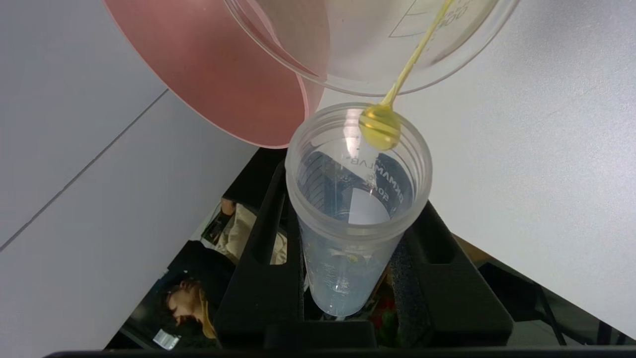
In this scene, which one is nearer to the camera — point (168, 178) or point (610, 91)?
point (610, 91)

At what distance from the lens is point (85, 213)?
369 mm

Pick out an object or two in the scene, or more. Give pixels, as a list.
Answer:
- yellow drop [380,127]
- beaker [348,49]

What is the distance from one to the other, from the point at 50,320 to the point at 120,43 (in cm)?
37.5

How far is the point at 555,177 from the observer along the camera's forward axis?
8.71 inches

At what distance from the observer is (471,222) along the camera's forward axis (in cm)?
32.1

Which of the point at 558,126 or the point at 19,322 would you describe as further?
the point at 19,322

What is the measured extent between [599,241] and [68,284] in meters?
0.567

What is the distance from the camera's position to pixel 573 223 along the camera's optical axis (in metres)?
0.245

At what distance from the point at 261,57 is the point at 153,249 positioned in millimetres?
456

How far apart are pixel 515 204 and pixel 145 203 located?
0.465 m

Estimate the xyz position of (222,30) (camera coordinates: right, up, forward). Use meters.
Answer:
(-0.072, 0.113, 0.247)

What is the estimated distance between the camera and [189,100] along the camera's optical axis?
25.1cm

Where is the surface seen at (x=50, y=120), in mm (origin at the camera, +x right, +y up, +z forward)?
(-229, 48, 274)

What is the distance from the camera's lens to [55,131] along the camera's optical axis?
0.284 metres

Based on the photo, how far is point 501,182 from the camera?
10.01 inches

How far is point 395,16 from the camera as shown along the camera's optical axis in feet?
0.633

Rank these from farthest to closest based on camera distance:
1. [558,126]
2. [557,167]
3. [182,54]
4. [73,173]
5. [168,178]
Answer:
[168,178] → [73,173] → [182,54] → [557,167] → [558,126]
